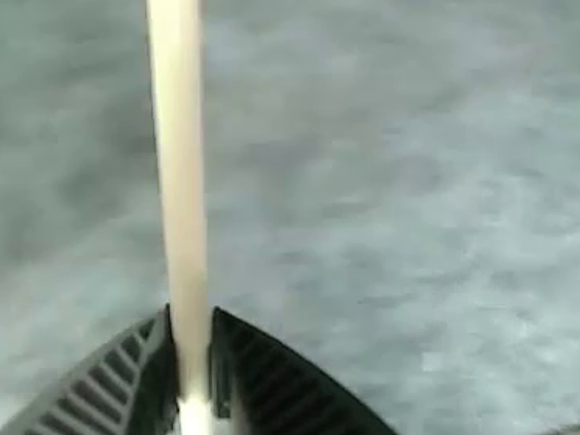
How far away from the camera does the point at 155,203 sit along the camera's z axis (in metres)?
0.128

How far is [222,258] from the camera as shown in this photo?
13.7cm

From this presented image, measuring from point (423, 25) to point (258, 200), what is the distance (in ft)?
0.136

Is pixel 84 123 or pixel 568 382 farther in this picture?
pixel 568 382

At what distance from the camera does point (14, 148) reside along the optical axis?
0.388ft

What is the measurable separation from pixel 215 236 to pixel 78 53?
4.2 cm

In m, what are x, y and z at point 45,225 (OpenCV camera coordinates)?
(-0.045, 0.001, 0.127)

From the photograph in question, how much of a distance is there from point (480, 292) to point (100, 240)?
0.080 meters

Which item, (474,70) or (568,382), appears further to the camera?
(568,382)

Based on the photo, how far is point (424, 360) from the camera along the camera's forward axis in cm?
16.1

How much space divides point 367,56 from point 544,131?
38mm

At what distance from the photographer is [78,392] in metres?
0.103

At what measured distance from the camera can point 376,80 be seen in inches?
4.77

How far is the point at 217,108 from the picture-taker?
0.393 ft

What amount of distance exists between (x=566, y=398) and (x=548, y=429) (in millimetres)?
12

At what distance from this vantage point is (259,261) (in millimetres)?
139

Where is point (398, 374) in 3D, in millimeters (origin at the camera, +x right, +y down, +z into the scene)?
(25, 36, 162)

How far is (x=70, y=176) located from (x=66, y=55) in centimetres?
2.2

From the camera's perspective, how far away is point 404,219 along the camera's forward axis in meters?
0.138

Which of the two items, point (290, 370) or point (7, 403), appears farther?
point (7, 403)

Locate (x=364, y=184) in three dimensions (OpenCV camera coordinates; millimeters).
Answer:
(14, -6, 132)
